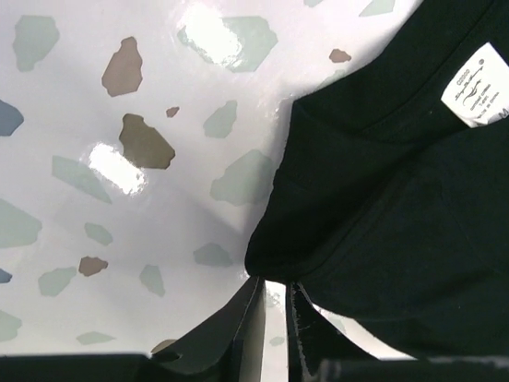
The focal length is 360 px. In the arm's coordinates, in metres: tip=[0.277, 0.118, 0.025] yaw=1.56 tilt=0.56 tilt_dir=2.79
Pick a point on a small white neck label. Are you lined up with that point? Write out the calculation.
Small white neck label: pixel (486, 89)
Going straight down, the gripper lands at: (268, 267)
Error right in the picture ≈ 0.099 m
Error up in the picture ≈ 0.078 m
Picture right, in the arm's axes = (cos(yaw), sin(yaw)) = (cos(1.56), sin(1.56)) = (0.011, 1.000)
Picture up, in the arm's axes = (-sin(yaw), cos(yaw)) = (-1.000, 0.011)
Move = error right * picture right + error up * picture up = 0.099 * (0.011, 1.000) + 0.078 * (-1.000, 0.011) = (-0.077, 0.100) m
New position = tip + move = (0.277, 0.118) + (-0.077, 0.100) = (0.200, 0.218) m
Length of the move = sqrt((-0.077)^2 + 0.100^2) = 0.126 m
Lined up (within 0.02 m)? 0.126 >= 0.02, so no
